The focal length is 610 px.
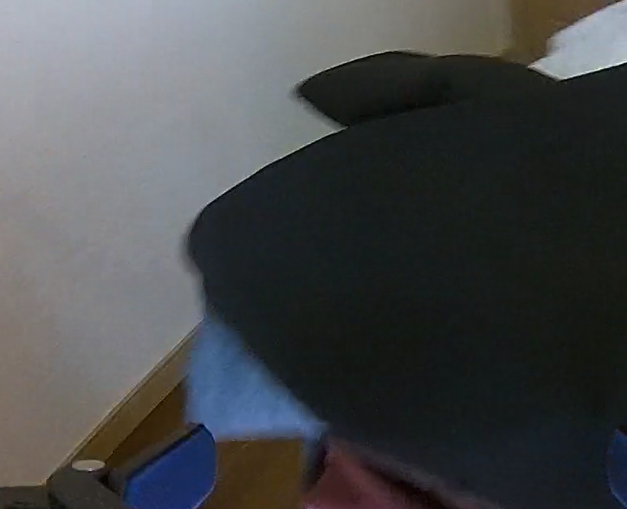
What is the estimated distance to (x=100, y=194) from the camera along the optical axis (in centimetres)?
114.5

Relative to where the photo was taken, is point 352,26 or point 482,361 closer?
point 482,361

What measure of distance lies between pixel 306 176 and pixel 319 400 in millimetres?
73

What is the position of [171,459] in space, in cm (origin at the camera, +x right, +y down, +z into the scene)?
(-3.3, 4.5, 12.8)

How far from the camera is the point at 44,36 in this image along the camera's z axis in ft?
3.154

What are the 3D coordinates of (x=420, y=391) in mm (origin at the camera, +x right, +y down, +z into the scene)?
(30, 39, 167)

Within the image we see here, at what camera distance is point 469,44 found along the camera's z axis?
2.008 m

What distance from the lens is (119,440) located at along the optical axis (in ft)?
4.130

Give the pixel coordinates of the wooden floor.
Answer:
(246,497)

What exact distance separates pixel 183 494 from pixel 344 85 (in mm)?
333

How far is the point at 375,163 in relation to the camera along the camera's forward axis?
0.616 feet

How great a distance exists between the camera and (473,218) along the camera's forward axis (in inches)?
6.79

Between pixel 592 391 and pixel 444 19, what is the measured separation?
1.932 meters

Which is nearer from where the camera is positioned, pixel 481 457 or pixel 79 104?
pixel 481 457

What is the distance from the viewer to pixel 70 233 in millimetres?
1111

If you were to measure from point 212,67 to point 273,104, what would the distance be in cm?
21.3

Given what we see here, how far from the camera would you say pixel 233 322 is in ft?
0.686

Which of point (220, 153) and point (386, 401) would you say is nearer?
point (386, 401)
